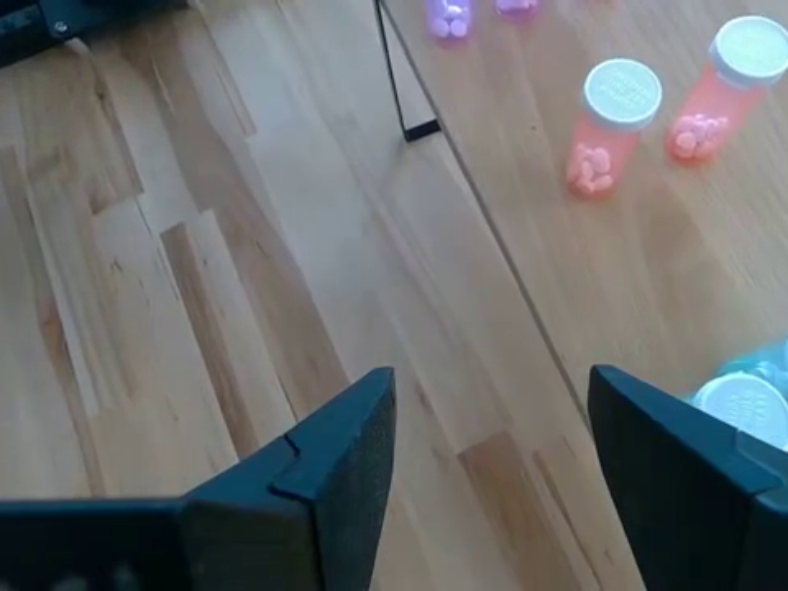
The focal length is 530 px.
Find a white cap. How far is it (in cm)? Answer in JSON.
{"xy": [621, 89], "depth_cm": 18.2}
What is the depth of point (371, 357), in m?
0.366
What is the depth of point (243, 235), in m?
0.396
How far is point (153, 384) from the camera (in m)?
0.367
